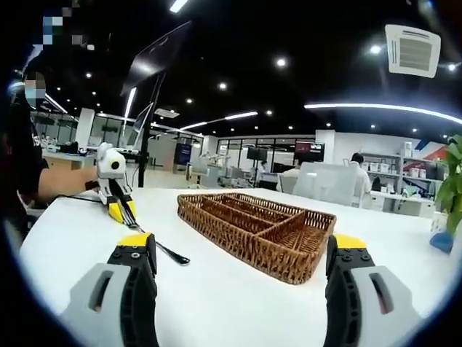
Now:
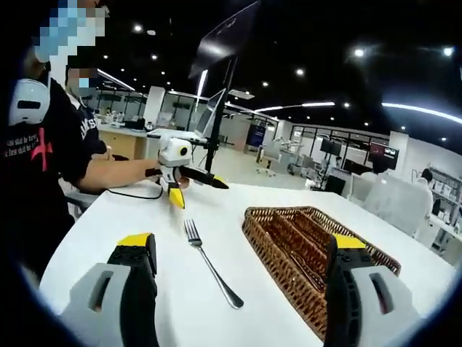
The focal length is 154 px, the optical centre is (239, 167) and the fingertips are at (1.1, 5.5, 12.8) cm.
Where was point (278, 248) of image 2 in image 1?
[214, 218]
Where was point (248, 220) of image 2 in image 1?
[181, 203]
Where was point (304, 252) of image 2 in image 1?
[235, 220]
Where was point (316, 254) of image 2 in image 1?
[245, 217]
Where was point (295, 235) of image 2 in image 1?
[223, 210]
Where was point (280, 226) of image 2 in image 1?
[210, 207]
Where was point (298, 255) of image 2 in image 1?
[231, 224]
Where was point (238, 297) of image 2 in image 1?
[183, 257]
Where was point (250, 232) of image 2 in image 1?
[185, 213]
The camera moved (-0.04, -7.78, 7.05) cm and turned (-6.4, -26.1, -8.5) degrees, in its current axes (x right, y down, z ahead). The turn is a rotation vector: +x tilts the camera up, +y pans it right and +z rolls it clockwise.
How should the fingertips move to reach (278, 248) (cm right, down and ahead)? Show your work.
In image 1: (214, 218)
Lens distortion: too large to triangulate
Estimated depth ≈ 22.2 cm
Right of the camera ≈ 6.4 cm
Down from the camera ≈ 13.3 cm
From the fingertips = (right, down, depth) - fingertips = (6.4, 13.3, 22.2) - (1.1, 5.5, 12.8) = (5.3, 7.8, 9.4) cm
Between the fingers? no
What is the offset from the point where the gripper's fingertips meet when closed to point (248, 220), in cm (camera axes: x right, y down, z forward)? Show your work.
In image 1: (181, 203)
Lens distortion: small
Corrected for the turn = (181, 203) rotated by (6.4, 26.1, 8.5) degrees = (251, 180)
Parallax in y = 180 - 220 = -40 px
Pixels from centre = 180 - 167 = 13 px
Depth = (focal length × move down - pixels from centre × move ahead) / parallax = (154 × (-7.78) - 13 × 7.05) / (-40) = (-1198.12 - 91.65) / (-40) = -1289.77 / (-40) = 32.2 cm
Right of the camera ≈ 2.0 cm
Down from the camera ≈ 11.5 cm
From the fingertips = (right, down, depth) - fingertips = (2.0, 11.5, 32.2) - (1.1, 5.5, 12.8) = (0.9, 6.0, 19.4) cm
Between the fingers? no
